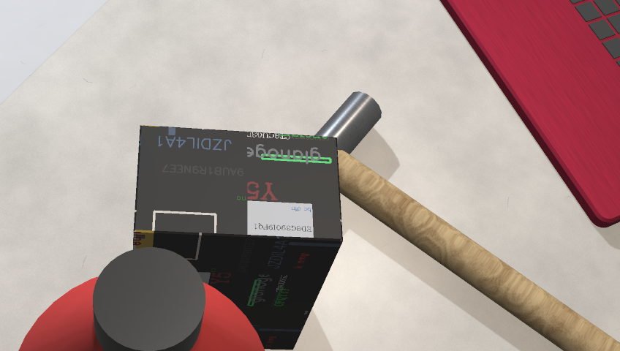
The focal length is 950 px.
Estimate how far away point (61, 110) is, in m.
0.641
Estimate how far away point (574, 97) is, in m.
0.708
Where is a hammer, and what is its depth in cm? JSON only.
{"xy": [451, 239], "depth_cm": 61.3}
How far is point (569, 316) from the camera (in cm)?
60.0
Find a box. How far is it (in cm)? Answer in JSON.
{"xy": [244, 216], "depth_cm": 45.0}
